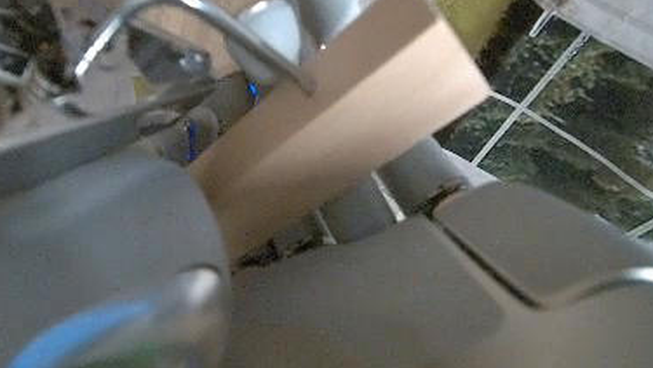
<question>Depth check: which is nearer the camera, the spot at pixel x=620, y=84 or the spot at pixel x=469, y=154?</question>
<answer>the spot at pixel x=620, y=84</answer>
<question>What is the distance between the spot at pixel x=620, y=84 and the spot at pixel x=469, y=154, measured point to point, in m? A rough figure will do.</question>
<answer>0.13 m</answer>
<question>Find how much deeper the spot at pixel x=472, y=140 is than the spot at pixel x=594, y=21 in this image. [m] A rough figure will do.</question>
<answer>0.11 m</answer>
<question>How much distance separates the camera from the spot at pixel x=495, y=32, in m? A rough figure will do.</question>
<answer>0.36 m</answer>
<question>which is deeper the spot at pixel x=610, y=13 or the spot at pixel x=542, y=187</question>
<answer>the spot at pixel x=542, y=187</answer>
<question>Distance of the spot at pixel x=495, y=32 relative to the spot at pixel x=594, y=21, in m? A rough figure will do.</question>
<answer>0.07 m</answer>
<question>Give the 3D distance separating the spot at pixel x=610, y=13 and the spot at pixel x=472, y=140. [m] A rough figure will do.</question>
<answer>0.15 m</answer>
